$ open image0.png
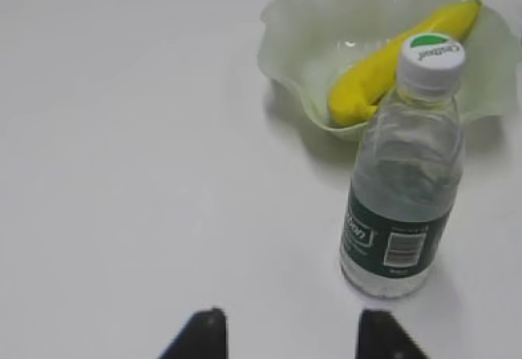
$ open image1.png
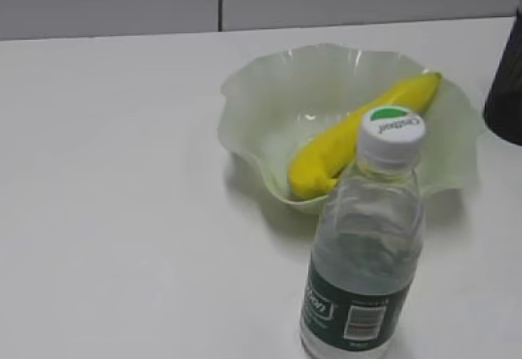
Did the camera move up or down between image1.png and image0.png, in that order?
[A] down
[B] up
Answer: A
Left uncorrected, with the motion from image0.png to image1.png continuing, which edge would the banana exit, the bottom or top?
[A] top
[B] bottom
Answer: B
